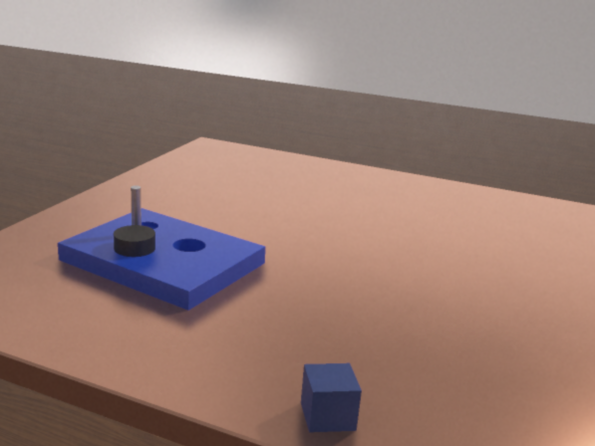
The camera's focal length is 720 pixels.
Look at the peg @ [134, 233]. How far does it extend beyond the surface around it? ~18 mm.
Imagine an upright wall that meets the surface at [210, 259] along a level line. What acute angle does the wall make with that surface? ~90 degrees.
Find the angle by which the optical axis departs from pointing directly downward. ~68 degrees.
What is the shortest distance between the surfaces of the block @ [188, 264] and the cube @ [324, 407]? ~176 mm.
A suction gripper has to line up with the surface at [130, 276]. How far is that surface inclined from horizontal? ~89 degrees.
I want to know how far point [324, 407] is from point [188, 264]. ~268 mm.
